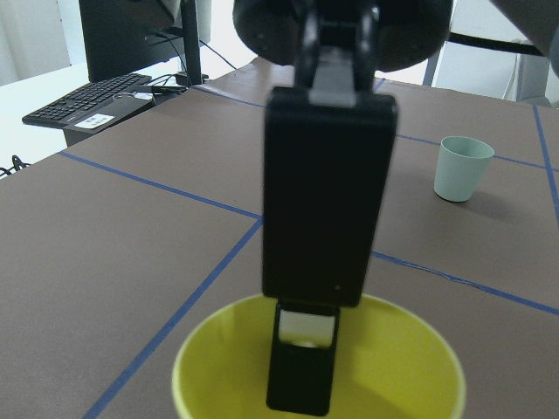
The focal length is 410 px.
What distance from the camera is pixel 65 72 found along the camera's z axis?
131.1cm

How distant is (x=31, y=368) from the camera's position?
367 millimetres

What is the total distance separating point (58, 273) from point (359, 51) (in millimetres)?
461

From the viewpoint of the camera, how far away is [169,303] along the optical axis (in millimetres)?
439

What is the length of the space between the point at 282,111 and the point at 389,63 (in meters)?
0.08

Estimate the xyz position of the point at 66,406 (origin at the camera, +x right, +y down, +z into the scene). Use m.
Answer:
(-0.179, 0.165, 0.340)

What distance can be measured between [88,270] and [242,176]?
0.933 ft

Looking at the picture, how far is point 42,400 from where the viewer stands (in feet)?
1.13

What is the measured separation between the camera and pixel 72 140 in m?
0.85

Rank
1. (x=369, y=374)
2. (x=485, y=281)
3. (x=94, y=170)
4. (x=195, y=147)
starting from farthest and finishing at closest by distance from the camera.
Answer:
(x=195, y=147), (x=94, y=170), (x=485, y=281), (x=369, y=374)

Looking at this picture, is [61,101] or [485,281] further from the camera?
[61,101]

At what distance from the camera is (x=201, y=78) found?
1095 mm

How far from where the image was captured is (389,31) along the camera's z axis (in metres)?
0.14

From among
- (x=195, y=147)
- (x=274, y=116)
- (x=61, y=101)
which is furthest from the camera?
(x=61, y=101)

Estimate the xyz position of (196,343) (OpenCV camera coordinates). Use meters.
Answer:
(-0.029, 0.046, 0.140)

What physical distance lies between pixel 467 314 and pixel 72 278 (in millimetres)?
447

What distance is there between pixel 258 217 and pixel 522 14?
43.7 centimetres

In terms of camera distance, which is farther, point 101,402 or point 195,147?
point 195,147

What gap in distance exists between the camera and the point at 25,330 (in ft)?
1.31

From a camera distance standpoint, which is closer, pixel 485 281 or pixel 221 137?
pixel 485 281

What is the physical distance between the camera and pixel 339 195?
0.10 m

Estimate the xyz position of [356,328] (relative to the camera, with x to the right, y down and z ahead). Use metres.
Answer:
(0.031, 0.047, 0.163)

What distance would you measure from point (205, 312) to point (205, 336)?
299 mm
